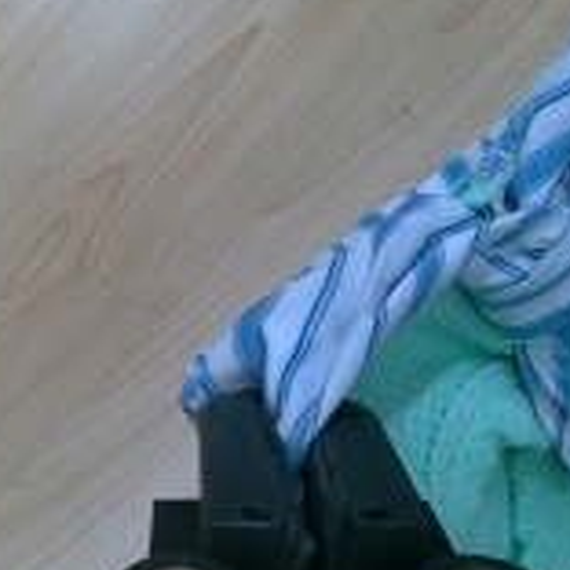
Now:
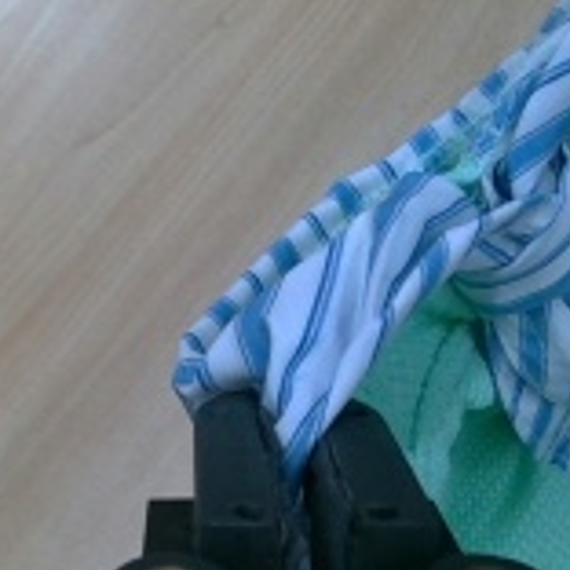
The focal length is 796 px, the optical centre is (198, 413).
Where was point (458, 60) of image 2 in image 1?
out of view
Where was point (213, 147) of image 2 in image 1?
hidden
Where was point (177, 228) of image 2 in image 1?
hidden
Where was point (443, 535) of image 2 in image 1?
on the gripper
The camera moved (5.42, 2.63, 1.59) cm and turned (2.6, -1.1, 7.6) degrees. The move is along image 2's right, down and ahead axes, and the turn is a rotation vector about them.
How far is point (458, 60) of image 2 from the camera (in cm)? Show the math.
Match in image 1: out of view, so can't triangulate
Depth by eye ~ 22.7 cm
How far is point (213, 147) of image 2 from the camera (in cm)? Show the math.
Match in image 1: hidden, so can't triangulate
Depth by eye ~ 23.2 cm
